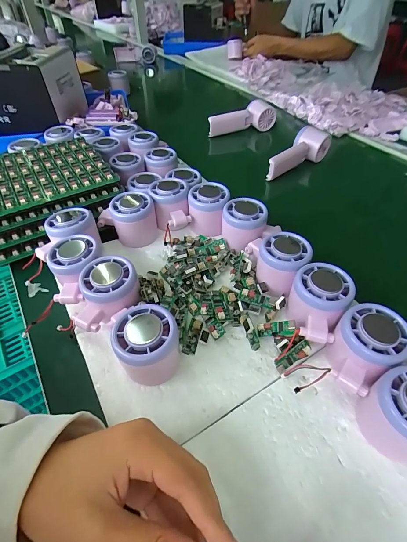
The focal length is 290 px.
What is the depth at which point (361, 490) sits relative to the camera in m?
0.215

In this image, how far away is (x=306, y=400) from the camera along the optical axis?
0.850 feet

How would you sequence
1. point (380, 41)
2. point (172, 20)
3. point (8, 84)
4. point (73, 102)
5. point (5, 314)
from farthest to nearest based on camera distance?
point (172, 20), point (380, 41), point (5, 314), point (73, 102), point (8, 84)

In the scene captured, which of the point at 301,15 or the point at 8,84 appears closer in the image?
the point at 8,84

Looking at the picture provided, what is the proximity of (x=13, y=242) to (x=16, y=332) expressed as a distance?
1.446 feet

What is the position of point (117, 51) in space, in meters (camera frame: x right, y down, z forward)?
(-0.320, -0.818, 1.075)

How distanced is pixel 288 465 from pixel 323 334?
11.0 centimetres

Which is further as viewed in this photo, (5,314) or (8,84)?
(5,314)

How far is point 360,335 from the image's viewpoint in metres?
0.244

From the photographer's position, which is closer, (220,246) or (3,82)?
(220,246)

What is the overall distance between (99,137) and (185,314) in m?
0.404

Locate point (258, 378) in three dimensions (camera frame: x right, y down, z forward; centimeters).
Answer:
(5.2, 10.2, 27.3)

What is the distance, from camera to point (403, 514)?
20.6 cm

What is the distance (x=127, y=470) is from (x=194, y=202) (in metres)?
0.293

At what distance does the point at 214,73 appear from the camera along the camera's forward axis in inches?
40.32

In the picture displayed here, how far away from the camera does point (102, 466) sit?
0.572 feet

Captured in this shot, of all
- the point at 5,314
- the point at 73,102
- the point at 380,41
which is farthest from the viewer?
the point at 380,41

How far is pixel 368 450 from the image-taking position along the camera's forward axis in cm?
23.2

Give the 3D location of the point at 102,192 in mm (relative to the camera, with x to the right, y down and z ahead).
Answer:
(-140, -109, 401)

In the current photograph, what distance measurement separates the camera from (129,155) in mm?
473

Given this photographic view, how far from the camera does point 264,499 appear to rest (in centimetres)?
21.2

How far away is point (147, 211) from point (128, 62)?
3.337 feet

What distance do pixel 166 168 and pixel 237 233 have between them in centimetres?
19.6
